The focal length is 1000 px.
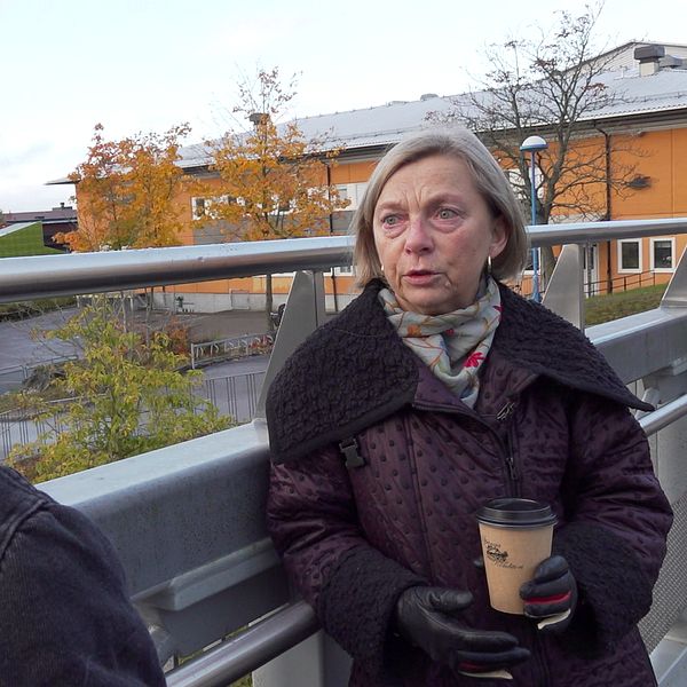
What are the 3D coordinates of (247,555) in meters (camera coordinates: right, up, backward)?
(-0.19, -0.42, -1.99)

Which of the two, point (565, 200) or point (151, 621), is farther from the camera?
point (565, 200)

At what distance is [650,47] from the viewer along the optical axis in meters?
38.7

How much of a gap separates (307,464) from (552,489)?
0.49 metres

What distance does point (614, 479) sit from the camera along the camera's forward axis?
6.70ft

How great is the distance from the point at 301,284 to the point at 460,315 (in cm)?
35

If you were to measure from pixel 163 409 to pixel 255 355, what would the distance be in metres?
2.40

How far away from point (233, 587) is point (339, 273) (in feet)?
2.44

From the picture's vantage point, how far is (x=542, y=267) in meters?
5.22

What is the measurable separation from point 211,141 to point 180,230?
519 cm

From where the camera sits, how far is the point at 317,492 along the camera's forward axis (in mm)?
1945

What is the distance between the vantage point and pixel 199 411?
4.27m

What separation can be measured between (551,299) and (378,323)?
1.38 meters

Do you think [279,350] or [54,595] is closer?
[54,595]

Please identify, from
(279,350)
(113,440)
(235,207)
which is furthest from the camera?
(235,207)

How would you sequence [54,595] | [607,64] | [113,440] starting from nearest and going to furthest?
1. [54,595]
2. [113,440]
3. [607,64]

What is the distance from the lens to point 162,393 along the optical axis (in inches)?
178

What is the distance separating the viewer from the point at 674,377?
418cm

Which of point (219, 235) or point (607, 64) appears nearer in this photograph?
point (219, 235)

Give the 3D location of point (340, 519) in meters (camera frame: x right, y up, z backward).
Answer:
(-0.01, -0.35, -1.98)

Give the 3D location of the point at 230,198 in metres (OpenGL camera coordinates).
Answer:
(-3.62, 4.65, -32.12)

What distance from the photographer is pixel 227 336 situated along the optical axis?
8.50 feet

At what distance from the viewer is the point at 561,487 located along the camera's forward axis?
208 centimetres
